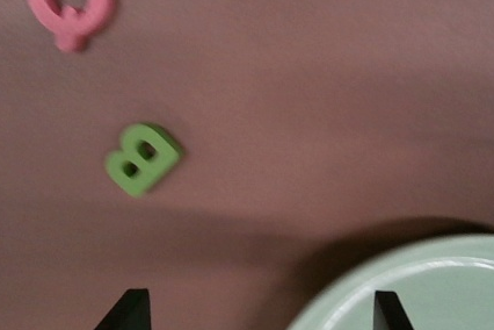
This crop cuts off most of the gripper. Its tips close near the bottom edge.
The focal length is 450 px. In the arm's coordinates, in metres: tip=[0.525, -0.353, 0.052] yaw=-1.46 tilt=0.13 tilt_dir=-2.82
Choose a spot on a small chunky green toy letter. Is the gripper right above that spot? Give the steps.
Small chunky green toy letter: at (150, 152)
Where the gripper would land: (264, 250)
Gap right in the picture ≈ -0.052 m
Gap up in the picture ≈ 0.052 m
Picture right, in the arm's axes = (cos(yaw), sin(yaw)) = (cos(-1.46), sin(-1.46)) = (0.111, -0.994)
Picture up, in the arm's axes = (-sin(yaw), cos(yaw)) = (0.994, 0.111)
Move = gap right × picture right + gap up × picture up = -0.052 × (0.111, -0.994) + 0.052 × (0.994, 0.111) = (0.046, 0.057) m
Goal = tip + move = (0.525, -0.353) + (0.046, 0.057) = (0.571, -0.296) m
Distance to move = √(0.046² + 0.057²) = 0.073 m
Lined up (within 0.02 m)? 0.073 ≥ 0.02, so no
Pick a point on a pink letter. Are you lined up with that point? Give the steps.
Pink letter: at (72, 24)
Where the gripper would land: (264, 250)
Gap right in the picture ≈ -0.078 m
Gap up in the picture ≈ 0.109 m
Picture right, in the arm's axes = (cos(yaw), sin(yaw)) = (cos(-1.46), sin(-1.46)) = (0.111, -0.994)
Picture up, in the arm's axes = (-sin(yaw), cos(yaw)) = (0.994, 0.111)
Move = gap right × picture right + gap up × picture up = -0.078 × (0.111, -0.994) + 0.109 × (0.994, 0.111) = (0.100, 0.090) m
Goal = tip + move = (0.525, -0.353) + (0.100, 0.090) = (0.625, -0.263) m
Distance to move = √(0.100² + 0.090²) = 0.135 m
Lined up (within 0.02 m)? 0.135 ≥ 0.02, so no
